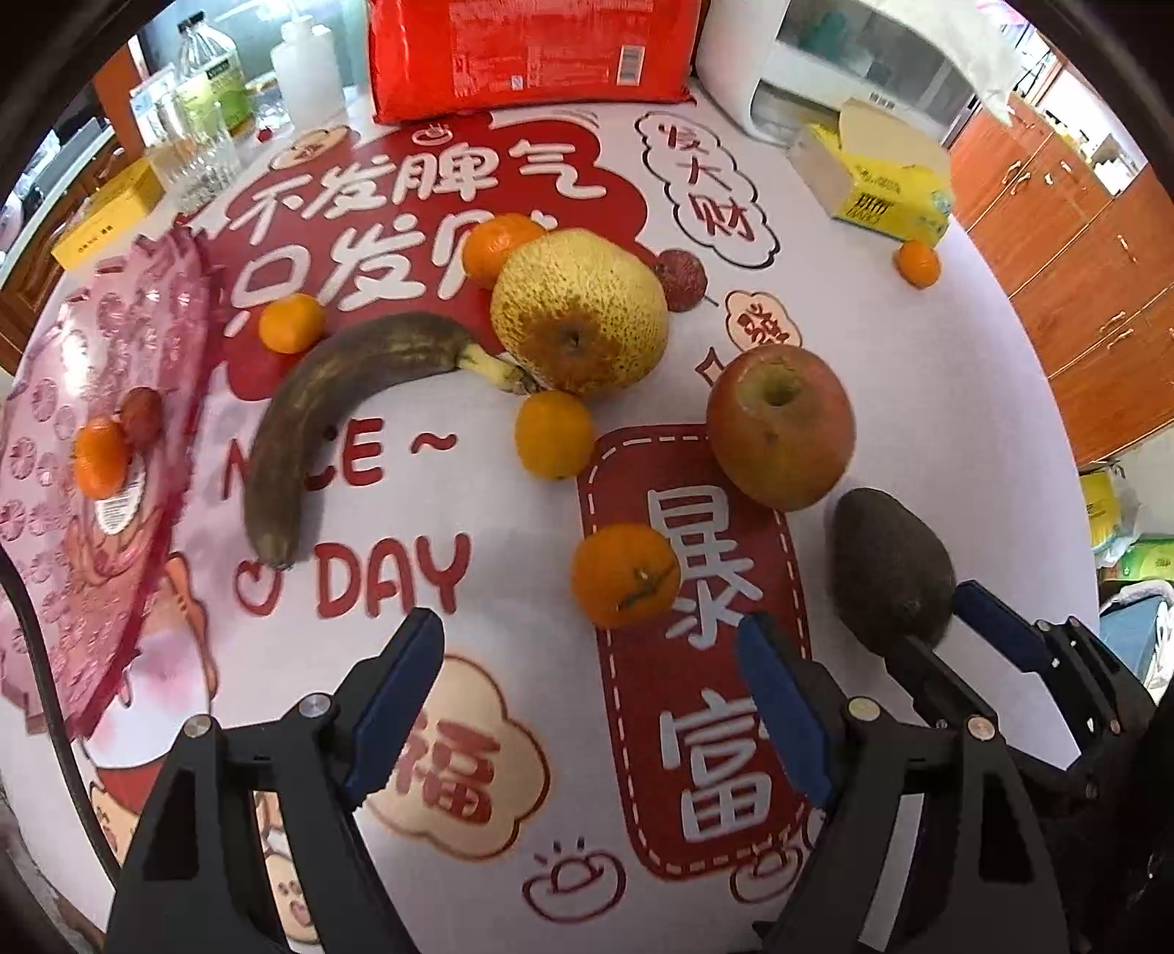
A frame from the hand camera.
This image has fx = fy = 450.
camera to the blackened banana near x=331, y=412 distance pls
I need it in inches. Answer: 6.7 inches
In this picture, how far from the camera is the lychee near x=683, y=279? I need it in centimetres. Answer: 20.4 centimetres
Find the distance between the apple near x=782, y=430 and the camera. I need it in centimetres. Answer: 15.2 centimetres
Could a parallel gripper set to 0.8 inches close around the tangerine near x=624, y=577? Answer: Nope
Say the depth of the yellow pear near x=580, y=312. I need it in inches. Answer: 5.8 inches
